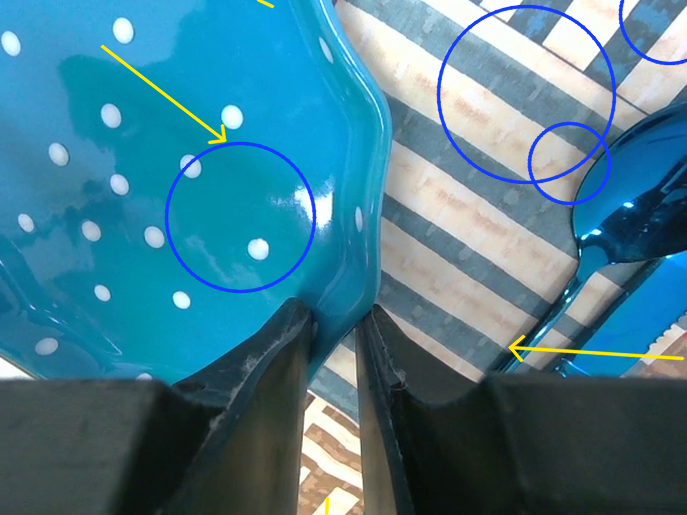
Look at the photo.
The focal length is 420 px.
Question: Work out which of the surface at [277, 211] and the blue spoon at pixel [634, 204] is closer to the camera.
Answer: the blue spoon at pixel [634, 204]

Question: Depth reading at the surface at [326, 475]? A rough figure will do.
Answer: 192 millimetres

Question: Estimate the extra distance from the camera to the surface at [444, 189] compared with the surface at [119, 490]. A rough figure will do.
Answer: 104 millimetres

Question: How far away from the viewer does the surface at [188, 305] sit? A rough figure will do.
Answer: 163 millimetres

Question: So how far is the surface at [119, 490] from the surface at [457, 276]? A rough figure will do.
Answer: 127 millimetres

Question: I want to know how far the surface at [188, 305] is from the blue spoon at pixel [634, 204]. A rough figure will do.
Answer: 150 millimetres

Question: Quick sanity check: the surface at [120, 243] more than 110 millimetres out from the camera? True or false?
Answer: true

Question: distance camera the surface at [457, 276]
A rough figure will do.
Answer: 145 millimetres

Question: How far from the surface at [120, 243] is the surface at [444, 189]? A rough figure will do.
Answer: 121 millimetres

